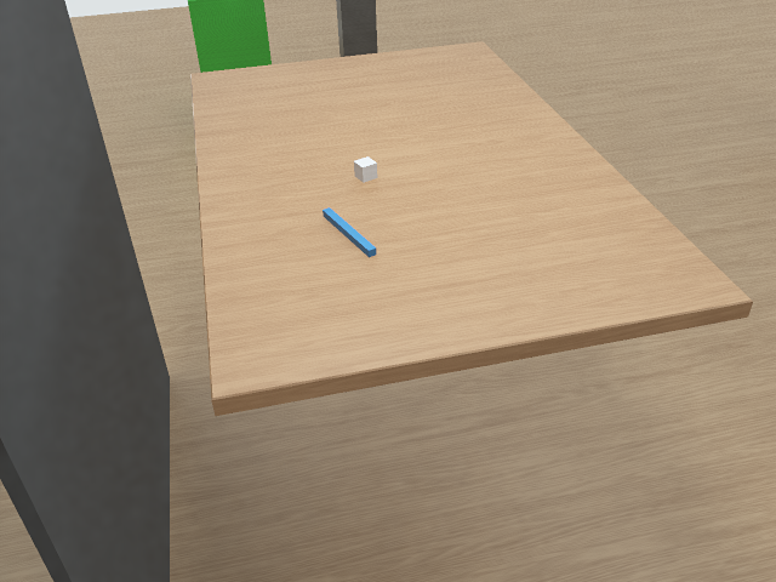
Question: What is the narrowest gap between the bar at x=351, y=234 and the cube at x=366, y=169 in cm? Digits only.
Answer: 11.2

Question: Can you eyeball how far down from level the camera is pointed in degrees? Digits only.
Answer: 37

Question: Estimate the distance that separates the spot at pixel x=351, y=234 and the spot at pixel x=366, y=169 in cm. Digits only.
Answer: 18.8

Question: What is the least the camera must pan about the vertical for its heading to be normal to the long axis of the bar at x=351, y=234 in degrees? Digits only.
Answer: 58

